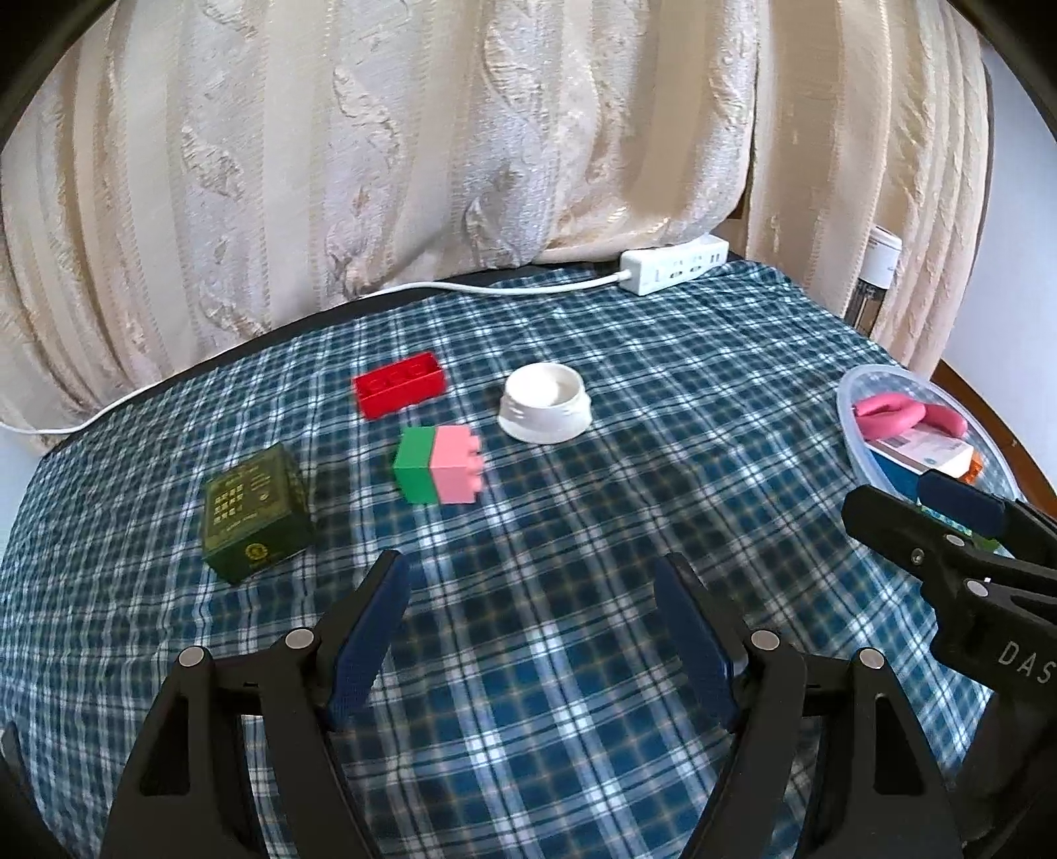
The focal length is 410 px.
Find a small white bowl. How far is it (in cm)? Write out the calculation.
Pixel: (545, 407)
Edges: (501, 403), (590, 403)
Apparent size = 590 − 501 = 89 px
Physical size ≈ 5.8 cm
Distance from the camera = focal length × physical size ÷ apparent size = 410 × 5.8 ÷ 89 = 26.7 cm
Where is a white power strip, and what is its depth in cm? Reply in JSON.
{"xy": [655, 269], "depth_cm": 39.2}
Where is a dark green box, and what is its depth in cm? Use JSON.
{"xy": [258, 523], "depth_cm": 17.6}
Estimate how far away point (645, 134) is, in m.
0.36
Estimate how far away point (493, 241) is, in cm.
39.2
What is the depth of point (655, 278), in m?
0.40
